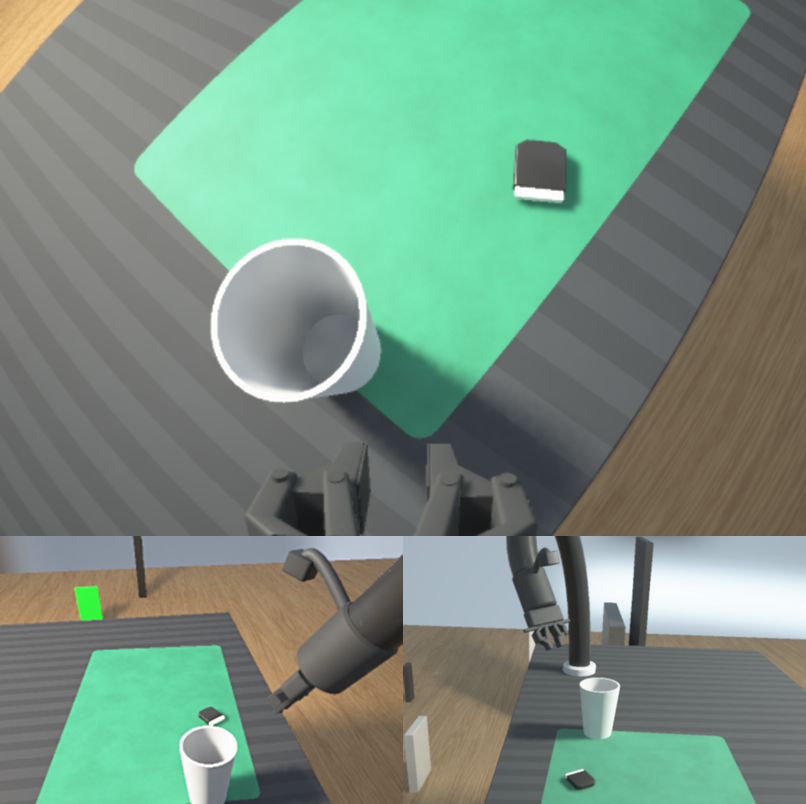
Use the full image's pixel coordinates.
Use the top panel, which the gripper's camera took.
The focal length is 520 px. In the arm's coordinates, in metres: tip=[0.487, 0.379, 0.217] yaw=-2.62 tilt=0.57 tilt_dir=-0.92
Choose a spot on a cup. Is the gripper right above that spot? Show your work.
Cup: at (295, 324)
Spot straight below the gripper: (437, 447)
Gap right in the picture ≈ -0.090 m
Gap up in the picture ≈ 0.077 m
Picture right, in the arm's axes = (cos(yaw), sin(yaw)) = (cos(-2.62), sin(-2.62)) = (-0.867, -0.498)
Picture up, in the arm's axes = (-sin(yaw), cos(yaw)) = (0.498, -0.867)
Move = gap right × picture right + gap up × picture up = -0.090 × (-0.867, -0.498) + 0.077 × (0.498, -0.867) = (0.116, -0.022) m
Goal = tip + move = (0.487, 0.379) + (0.116, -0.022) = (0.603, 0.357) m
Distance to move = √(0.116² + (-0.022)²) = 0.118 m
Lined up (within 0.02 m)? 0.118 ≥ 0.02, so no
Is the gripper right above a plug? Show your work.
Plug: at (541, 170)
Spot straight below the gripper: (437, 447)
Gap right in the picture ≈ 0.073 m
Gap up in the picture ≈ 0.187 m
Picture right, in the arm's axes = (cos(yaw), sin(yaw)) = (cos(-2.62), sin(-2.62)) = (-0.867, -0.498)
Picture up, in the arm's axes = (-sin(yaw), cos(yaw)) = (0.498, -0.867)
Move = gap right × picture right + gap up × picture up = 0.073 × (-0.867, -0.498) + 0.187 × (0.498, -0.867) = (0.030, -0.198) m
Goal = tip + move = (0.487, 0.379) + (0.030, -0.198) = (0.517, 0.181) m
Distance to move = √(0.030² + (-0.198)²) = 0.200 m
Lined up (within 0.02 m)? 0.200 ≥ 0.02, so no
